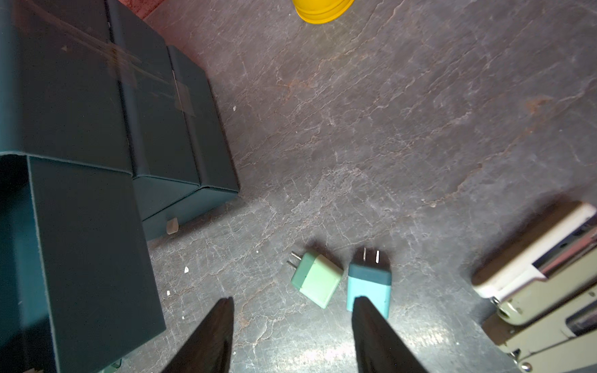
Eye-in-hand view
Operator: If you stretched a string from the spot at pixel [75, 109] straight to the spot at pixel [175, 361], how long would it be (centimeters)? Roughly is fine.
Robot: 18 cm
Operator: the spot at pixel [303, 245] or the spot at pixel [75, 109] nearer to camera
Robot: the spot at pixel [75, 109]
Operator: Is the camera closer to the spot at pixel [504, 39] than to the spot at pixel [175, 361]? Reply YES or NO.
Robot: NO
Operator: In this photo, does the spot at pixel [383, 8] lie less than 20 cm from the point the shot was taken from? Reply YES or NO.
Robot: NO
Operator: How far away does the spot at pixel [516, 48] sit from the point where this was shot (centimeters)? Roughly is fine.
Robot: 23 cm
Operator: Could you work out the distance between the spot at pixel [516, 48] and the spot at pixel [383, 8] (centimeters)? Roughly is fine.
Robot: 14 cm
